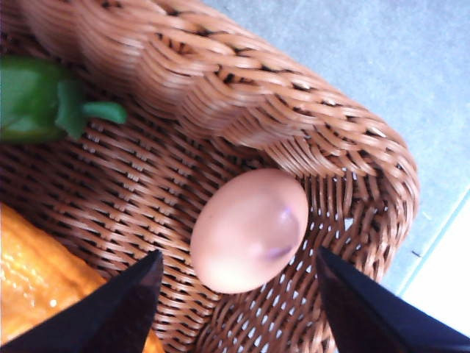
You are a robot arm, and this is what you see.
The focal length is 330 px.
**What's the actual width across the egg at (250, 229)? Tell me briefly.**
About 2.3 in.

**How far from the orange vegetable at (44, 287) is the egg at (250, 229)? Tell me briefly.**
Roughly 3.1 in.

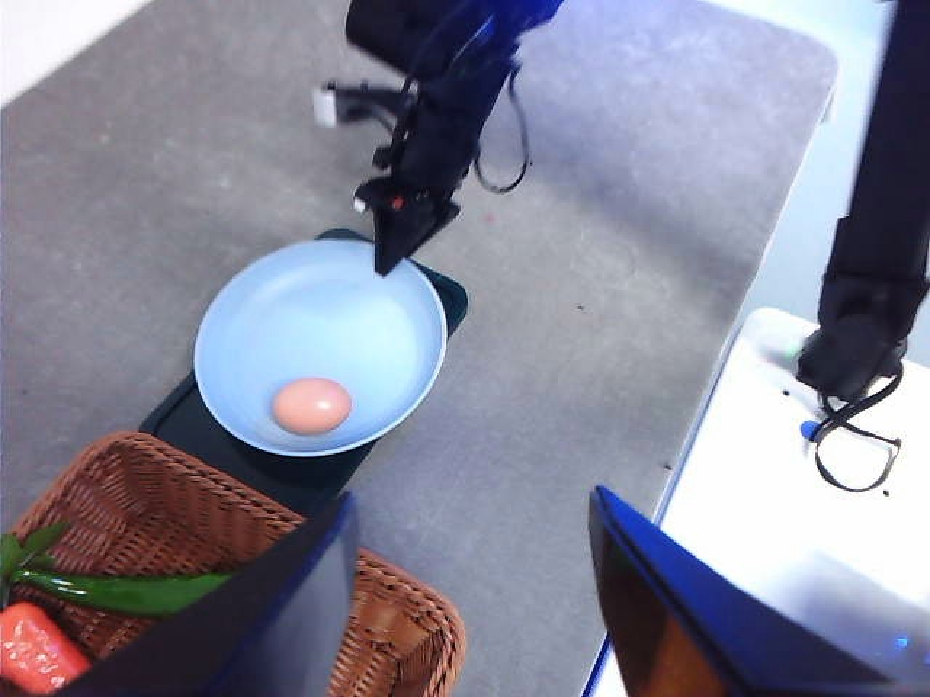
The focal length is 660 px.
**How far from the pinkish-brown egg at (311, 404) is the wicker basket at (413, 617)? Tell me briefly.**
Roughly 6.9 in.

